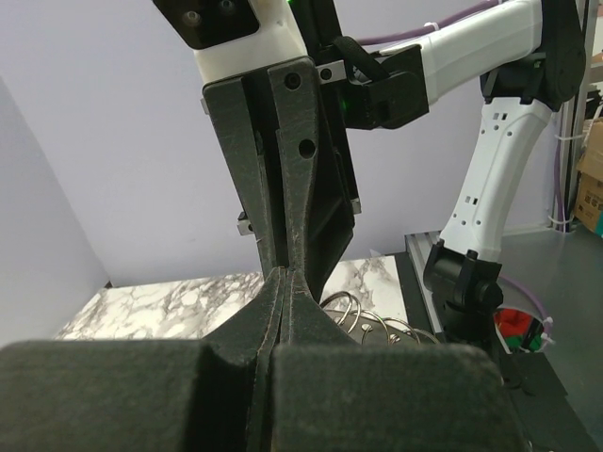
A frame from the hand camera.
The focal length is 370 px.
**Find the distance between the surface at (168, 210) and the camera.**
~0.834 meters.

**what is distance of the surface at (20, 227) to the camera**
~0.721 meters.

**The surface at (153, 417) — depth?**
~0.030 meters.

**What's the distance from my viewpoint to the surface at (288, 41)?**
~0.187 meters.

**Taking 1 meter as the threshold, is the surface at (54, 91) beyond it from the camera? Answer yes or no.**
No.

